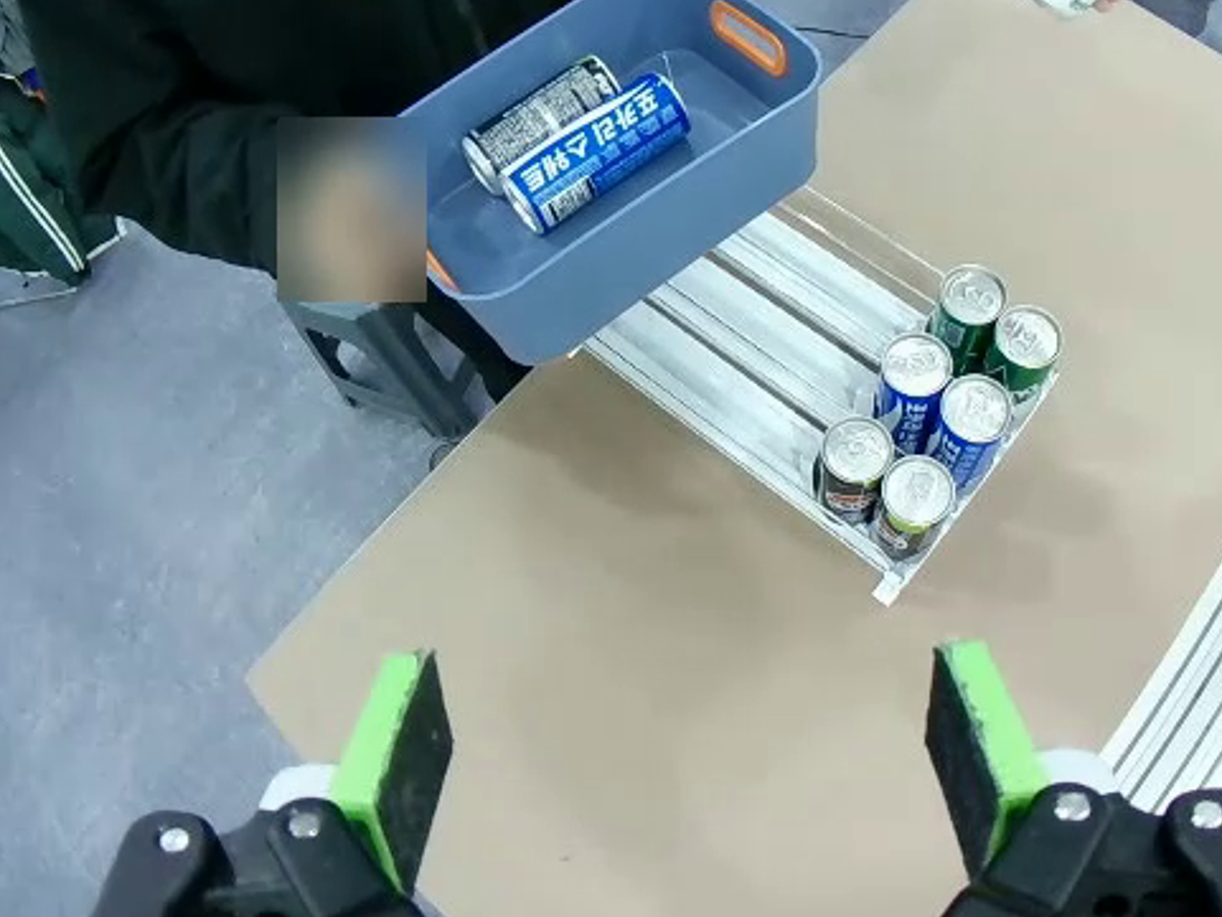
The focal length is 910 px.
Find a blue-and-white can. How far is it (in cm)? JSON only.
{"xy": [595, 161], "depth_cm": 60.0}
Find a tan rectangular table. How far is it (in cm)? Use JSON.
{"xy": [636, 605], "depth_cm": 73.6}
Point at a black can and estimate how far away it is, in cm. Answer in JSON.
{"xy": [539, 125], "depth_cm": 61.4}
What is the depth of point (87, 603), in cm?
170.8
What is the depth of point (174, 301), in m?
2.041
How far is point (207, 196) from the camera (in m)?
0.556
